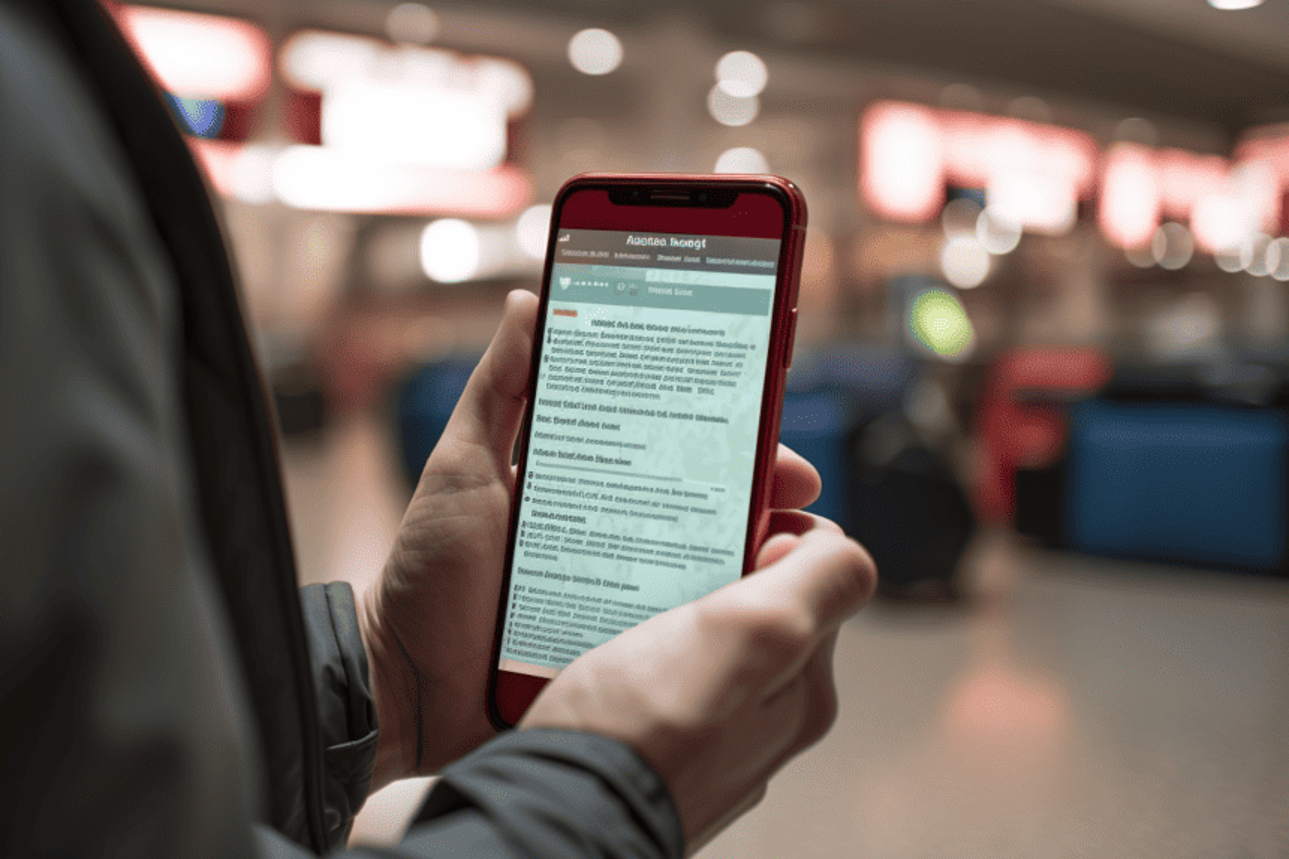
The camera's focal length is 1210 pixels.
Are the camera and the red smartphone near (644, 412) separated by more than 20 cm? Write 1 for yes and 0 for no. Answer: 1
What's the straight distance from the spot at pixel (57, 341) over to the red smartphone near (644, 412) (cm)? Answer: 16.4 cm.
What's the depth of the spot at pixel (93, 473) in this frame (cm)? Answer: 16.9 cm.
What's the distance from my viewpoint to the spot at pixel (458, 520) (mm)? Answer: 325 mm.
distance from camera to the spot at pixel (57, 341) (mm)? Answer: 170 mm.
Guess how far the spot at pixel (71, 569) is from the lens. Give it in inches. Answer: 6.5 in.
